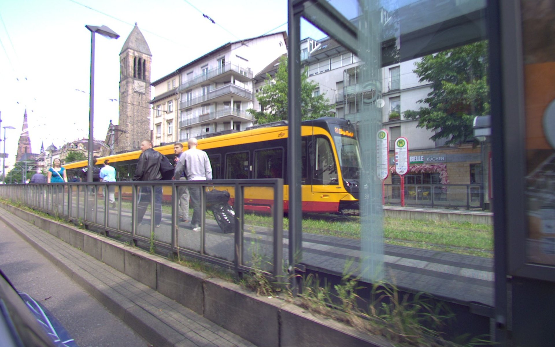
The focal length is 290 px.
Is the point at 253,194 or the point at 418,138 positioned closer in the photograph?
the point at 253,194

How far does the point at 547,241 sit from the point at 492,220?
213 centimetres

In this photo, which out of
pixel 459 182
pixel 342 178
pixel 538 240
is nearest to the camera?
pixel 538 240

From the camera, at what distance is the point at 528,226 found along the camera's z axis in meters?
7.61

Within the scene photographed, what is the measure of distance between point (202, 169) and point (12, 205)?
12.4m

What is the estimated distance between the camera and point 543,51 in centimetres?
137

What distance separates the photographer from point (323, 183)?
8.95 m

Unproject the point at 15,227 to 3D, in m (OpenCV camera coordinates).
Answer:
(-7.59, 1.58, 8.51)

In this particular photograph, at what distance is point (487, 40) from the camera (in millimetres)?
1558

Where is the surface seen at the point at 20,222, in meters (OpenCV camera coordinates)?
(-8.38, 1.60, 9.54)

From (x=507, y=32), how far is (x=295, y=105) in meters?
1.37

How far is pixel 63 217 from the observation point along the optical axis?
6.84 metres

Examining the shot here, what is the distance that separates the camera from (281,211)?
32.7ft

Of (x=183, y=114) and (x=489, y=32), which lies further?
(x=183, y=114)

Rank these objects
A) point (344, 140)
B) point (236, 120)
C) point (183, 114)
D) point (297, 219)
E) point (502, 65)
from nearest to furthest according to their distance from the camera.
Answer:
point (502, 65)
point (297, 219)
point (344, 140)
point (236, 120)
point (183, 114)

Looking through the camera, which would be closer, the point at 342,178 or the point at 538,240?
the point at 538,240

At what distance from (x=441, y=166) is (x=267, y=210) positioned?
64.8 ft

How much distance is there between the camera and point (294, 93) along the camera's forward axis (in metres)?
2.37

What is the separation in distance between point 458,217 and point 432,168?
1759 centimetres

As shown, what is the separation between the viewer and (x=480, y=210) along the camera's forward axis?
33.7 feet

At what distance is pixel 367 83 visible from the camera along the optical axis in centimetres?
205

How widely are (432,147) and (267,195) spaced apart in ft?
66.1

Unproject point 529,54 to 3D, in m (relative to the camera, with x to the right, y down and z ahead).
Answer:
(1.23, -0.55, 1.39)
